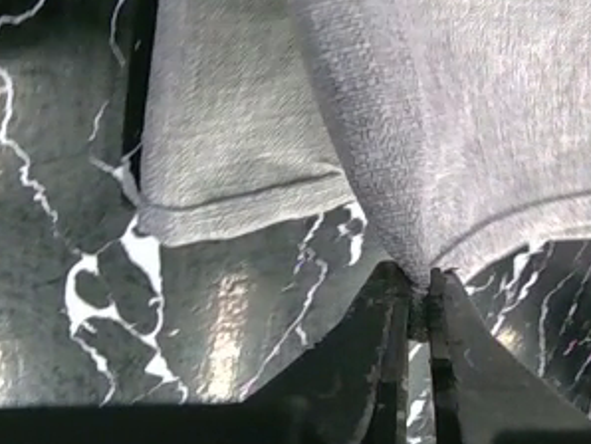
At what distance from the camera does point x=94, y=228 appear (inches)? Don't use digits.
Eight inches.

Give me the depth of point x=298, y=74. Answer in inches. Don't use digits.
Seven inches.

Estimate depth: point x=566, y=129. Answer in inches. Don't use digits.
Eight inches.

